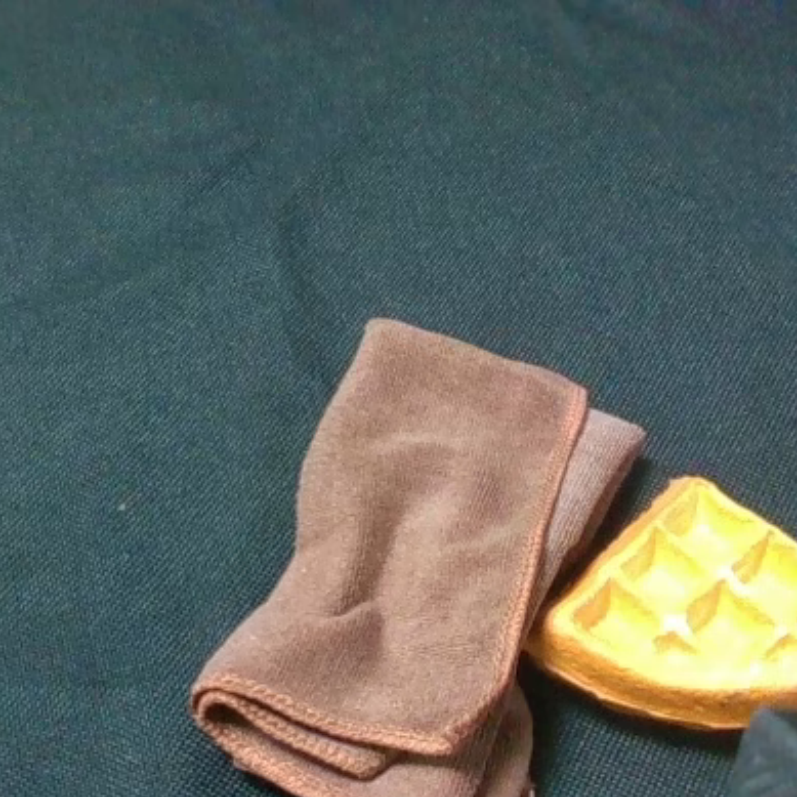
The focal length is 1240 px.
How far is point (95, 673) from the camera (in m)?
0.342
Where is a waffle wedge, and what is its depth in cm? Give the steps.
Position in the image: (718, 611)
Edge pixels: (662, 723), (788, 536)
Size in pixels = √((788 − 662)² + (723 − 536)²) = 225 px
Actual size ≈ 6.1 cm
Depth = focal length × actual size ÷ size in pixels = 1240 × 6.1 ÷ 225 = 33.6 cm
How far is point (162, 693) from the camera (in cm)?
33.9
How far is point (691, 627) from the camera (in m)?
0.331
